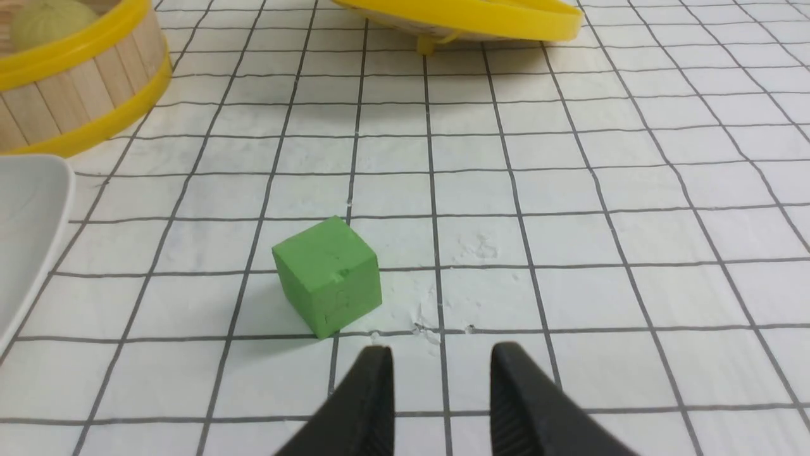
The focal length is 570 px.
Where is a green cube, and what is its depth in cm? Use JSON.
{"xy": [327, 266], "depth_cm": 24.4}
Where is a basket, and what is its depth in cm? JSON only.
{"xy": [85, 83], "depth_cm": 34.7}
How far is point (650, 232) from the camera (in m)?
0.308
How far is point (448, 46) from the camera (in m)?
0.464
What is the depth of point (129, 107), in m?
0.380
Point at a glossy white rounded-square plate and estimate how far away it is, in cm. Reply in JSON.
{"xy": [38, 179], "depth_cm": 31.1}
